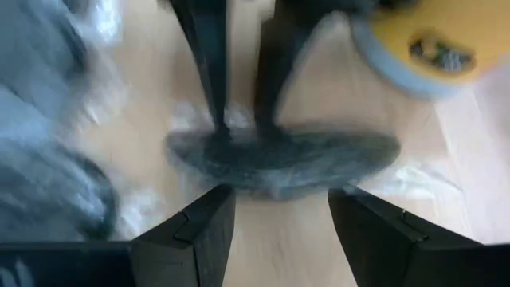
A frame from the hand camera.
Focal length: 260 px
gripper line to the yellow bin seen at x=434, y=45, vertical (wrist cam)	2.3 in up
left or right from the jaws to the yellow bin	Right
the yellow bin depth along approach from the fingertips	3.2 in
